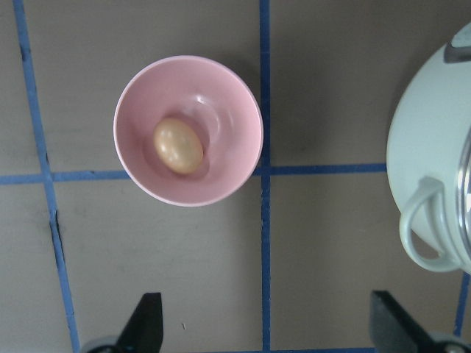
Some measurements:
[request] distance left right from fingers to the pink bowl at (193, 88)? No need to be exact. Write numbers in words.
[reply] Five centimetres left
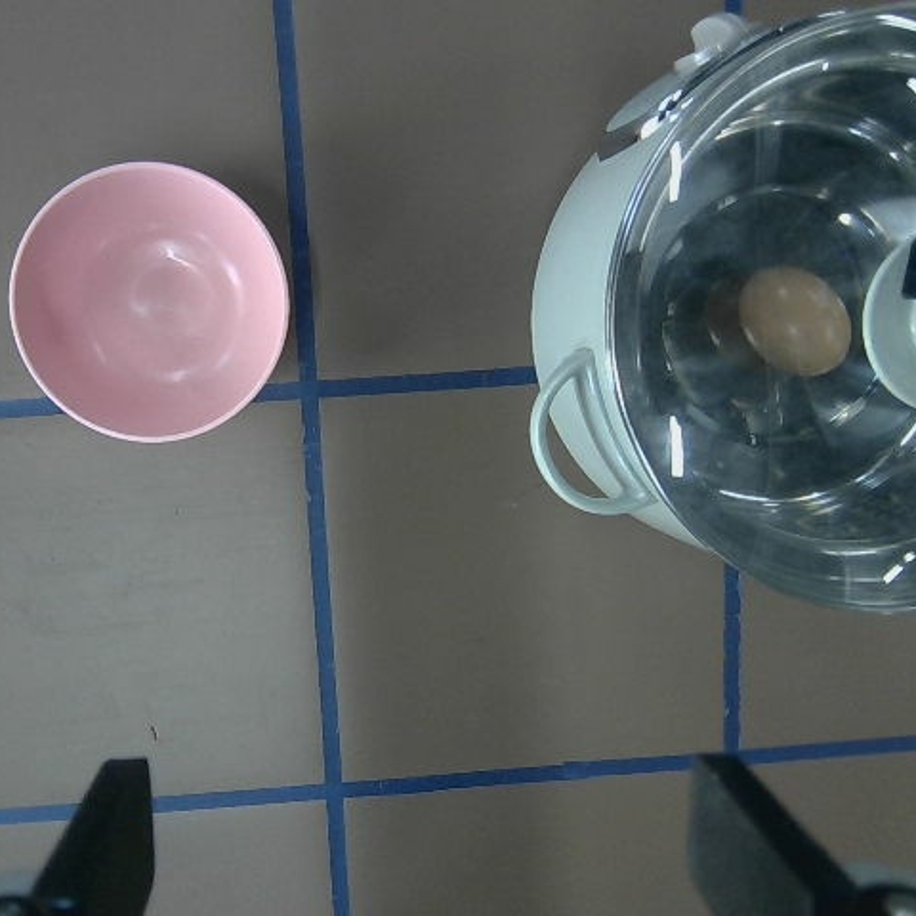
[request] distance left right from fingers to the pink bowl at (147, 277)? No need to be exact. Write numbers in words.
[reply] Twelve centimetres left
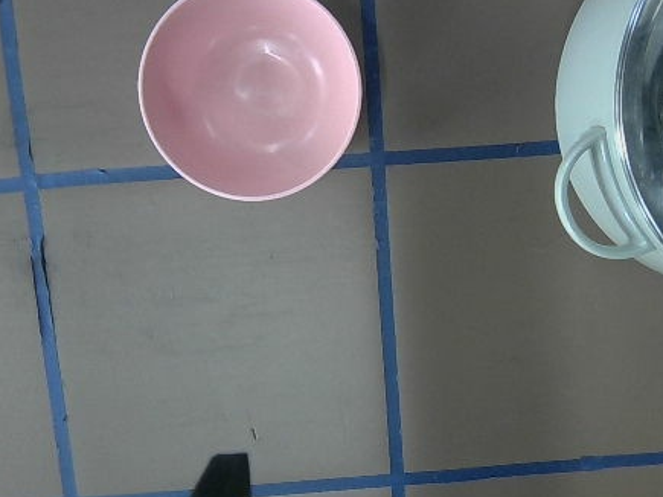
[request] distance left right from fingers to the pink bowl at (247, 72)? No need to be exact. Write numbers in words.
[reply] Twelve centimetres left
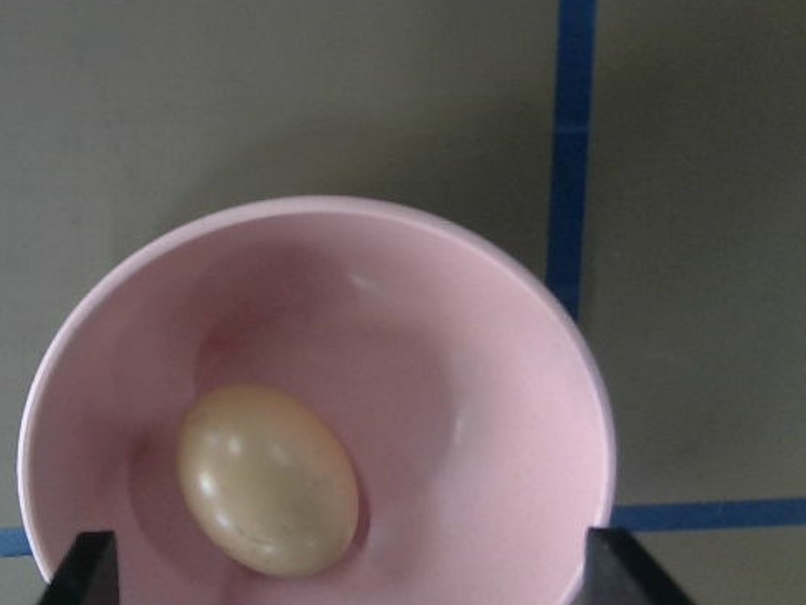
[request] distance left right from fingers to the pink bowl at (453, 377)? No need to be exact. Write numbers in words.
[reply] Three centimetres right
